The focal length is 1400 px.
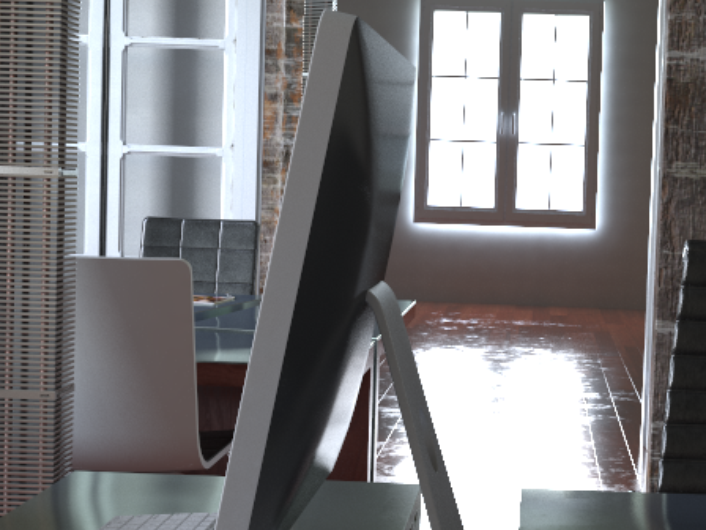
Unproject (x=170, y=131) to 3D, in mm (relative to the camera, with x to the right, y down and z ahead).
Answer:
(-767, -568, 6090)

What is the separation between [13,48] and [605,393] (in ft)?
16.9

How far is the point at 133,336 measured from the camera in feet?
9.68

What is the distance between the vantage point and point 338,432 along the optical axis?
124 centimetres

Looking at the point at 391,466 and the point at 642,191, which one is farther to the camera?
the point at 642,191

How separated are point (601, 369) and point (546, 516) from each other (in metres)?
6.66

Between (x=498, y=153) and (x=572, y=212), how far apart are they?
81 cm

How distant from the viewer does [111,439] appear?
3.03 meters

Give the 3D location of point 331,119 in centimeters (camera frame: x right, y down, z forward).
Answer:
(-1, -10, 95)

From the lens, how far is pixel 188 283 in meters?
2.91

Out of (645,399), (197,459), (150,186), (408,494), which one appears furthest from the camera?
(150,186)

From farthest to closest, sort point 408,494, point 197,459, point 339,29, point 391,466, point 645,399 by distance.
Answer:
point 645,399
point 391,466
point 197,459
point 408,494
point 339,29

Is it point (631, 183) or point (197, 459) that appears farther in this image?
point (631, 183)

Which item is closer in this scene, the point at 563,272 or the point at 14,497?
the point at 14,497

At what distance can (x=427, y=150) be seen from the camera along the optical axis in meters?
12.0

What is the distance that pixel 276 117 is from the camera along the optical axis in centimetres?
566

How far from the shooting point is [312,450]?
108cm

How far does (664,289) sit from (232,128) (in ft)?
11.7

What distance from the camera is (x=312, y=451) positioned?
108 centimetres

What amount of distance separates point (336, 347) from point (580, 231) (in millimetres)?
11128

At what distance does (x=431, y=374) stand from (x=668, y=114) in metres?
5.51

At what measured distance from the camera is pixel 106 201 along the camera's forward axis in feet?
19.0

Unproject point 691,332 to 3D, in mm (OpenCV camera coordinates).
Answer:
(501, 100, 2033)
